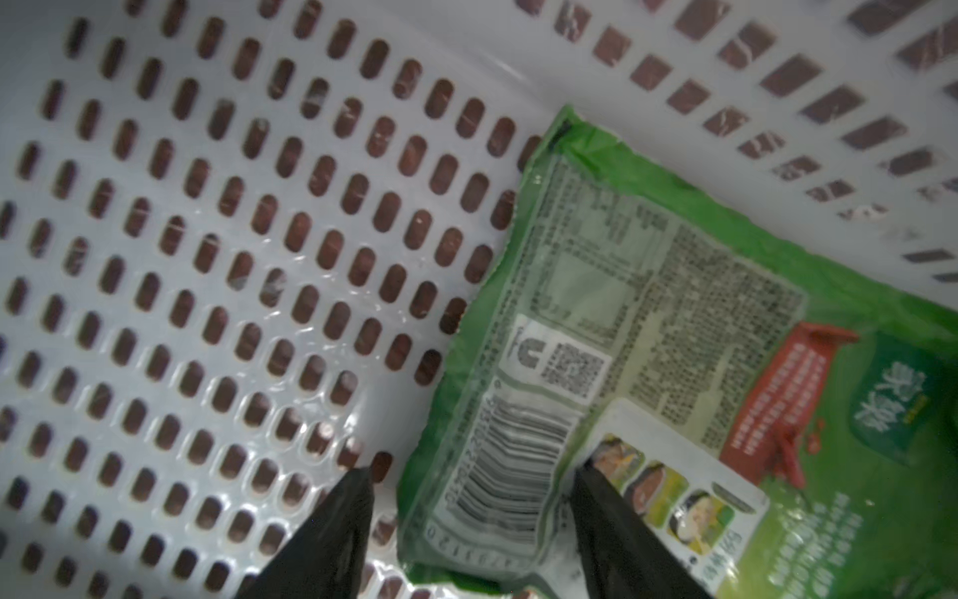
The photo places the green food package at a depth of 9.5 cm.
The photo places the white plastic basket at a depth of 9.0 cm.
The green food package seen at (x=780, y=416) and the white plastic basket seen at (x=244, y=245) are 15.5 cm apart.
